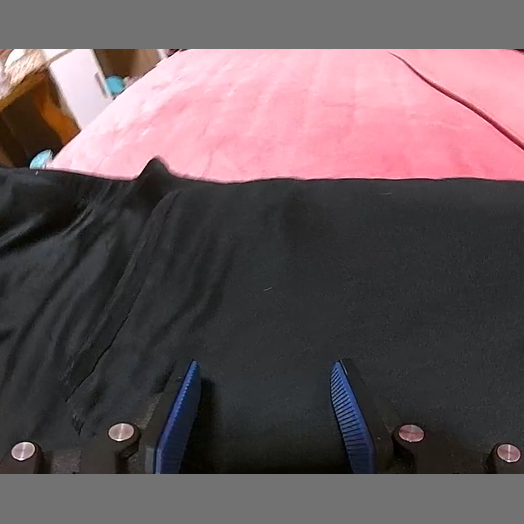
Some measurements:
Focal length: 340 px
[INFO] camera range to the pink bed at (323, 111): 307 millimetres
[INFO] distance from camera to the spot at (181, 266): 158 millimetres
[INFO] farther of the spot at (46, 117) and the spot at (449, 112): the spot at (46, 117)
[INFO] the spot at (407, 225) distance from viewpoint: 138 millimetres
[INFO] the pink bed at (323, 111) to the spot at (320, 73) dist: 115 millimetres
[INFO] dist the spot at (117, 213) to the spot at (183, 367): 142 millimetres
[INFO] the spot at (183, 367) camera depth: 107 millimetres
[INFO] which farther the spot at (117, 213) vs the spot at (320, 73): the spot at (320, 73)
